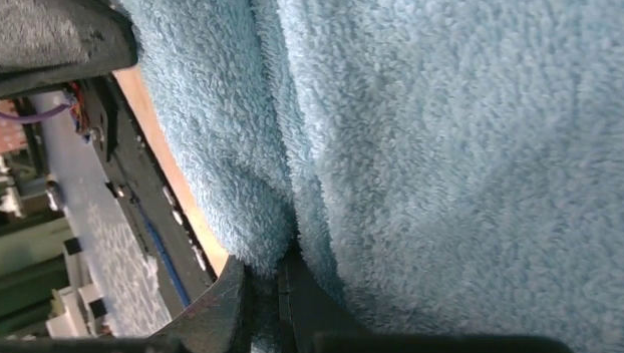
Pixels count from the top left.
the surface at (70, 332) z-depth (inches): 33.3
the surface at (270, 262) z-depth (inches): 4.8
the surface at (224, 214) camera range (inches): 4.7
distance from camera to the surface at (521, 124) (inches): 2.9
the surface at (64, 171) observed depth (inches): 24.2
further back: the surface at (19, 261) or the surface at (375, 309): surface at (19, 261)
